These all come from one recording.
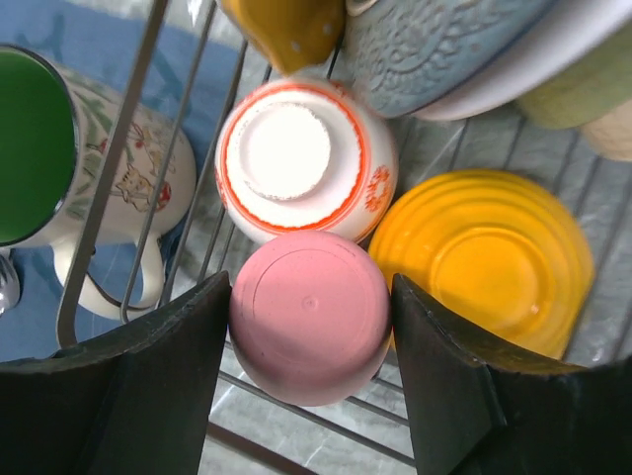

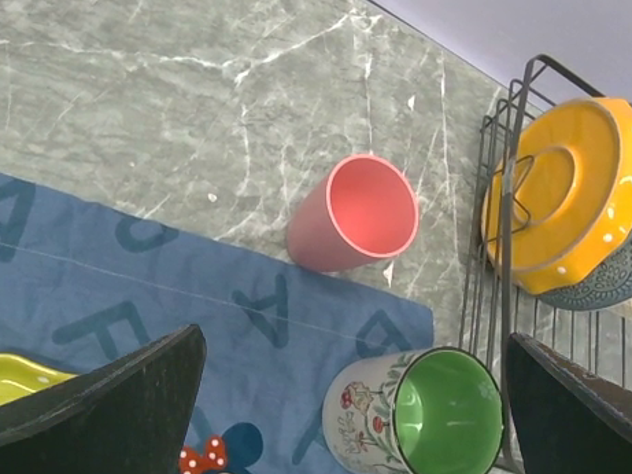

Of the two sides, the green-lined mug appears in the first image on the left.
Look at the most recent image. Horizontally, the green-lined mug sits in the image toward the right.
